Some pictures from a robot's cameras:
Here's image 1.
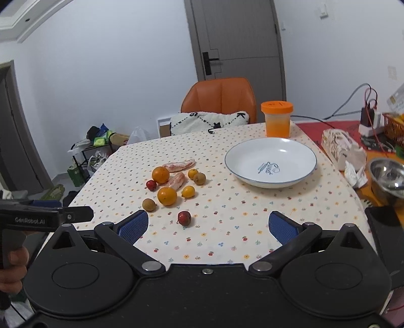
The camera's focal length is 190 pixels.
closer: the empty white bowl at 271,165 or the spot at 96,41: The empty white bowl at 271,165.
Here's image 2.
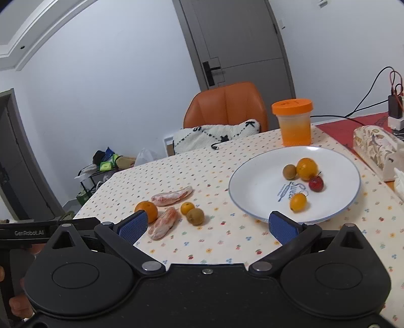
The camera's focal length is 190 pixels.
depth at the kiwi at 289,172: 29.8 cm.
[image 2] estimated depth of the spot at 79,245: 5.9 cm.
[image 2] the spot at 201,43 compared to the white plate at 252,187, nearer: The white plate at 252,187.
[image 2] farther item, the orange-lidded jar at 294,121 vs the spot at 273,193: The orange-lidded jar at 294,121.
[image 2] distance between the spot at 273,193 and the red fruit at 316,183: 7.2 cm.
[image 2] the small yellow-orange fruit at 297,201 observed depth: 23.3 cm.
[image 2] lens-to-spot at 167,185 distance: 43.9 cm.
